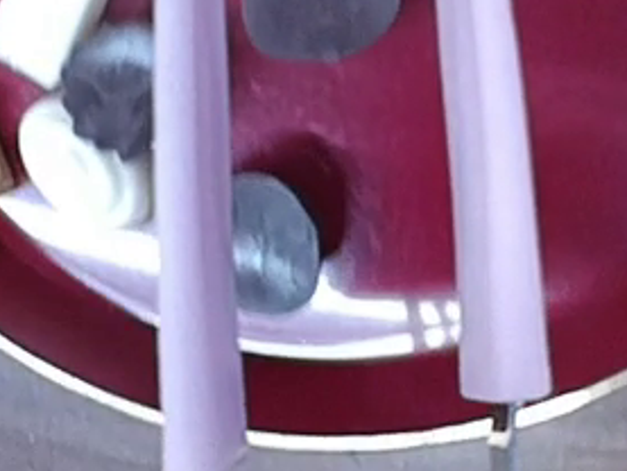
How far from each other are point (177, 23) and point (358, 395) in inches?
4.64

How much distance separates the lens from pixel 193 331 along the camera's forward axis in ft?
0.244

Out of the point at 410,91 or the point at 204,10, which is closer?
the point at 204,10

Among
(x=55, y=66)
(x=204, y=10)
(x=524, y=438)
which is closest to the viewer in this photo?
(x=204, y=10)

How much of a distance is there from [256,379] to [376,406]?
0.030 metres

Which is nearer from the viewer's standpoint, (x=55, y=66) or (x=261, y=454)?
(x=55, y=66)

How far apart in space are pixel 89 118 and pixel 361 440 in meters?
0.090

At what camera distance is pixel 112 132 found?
159 millimetres

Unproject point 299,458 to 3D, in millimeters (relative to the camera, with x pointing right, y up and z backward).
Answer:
(-4, -59, -197)

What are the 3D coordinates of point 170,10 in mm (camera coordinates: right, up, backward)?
(-14, 22, -73)

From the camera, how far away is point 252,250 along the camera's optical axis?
0.511ft

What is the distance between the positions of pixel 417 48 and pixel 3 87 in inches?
4.04

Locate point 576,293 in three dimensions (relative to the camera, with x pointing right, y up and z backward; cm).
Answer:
(6.1, -1.4, -17.1)

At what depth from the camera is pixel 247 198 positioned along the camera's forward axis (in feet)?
0.510

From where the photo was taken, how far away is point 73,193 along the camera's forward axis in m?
0.169

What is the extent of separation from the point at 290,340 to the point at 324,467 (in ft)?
0.127

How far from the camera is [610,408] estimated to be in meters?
0.181

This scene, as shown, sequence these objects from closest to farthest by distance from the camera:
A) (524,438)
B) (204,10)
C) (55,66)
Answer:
(204,10) → (55,66) → (524,438)

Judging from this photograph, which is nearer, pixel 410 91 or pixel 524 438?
pixel 410 91

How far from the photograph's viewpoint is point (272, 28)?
0.147 m

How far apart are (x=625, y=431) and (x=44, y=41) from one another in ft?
0.553

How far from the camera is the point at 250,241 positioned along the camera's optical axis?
15.6 centimetres

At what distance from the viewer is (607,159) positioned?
0.163m
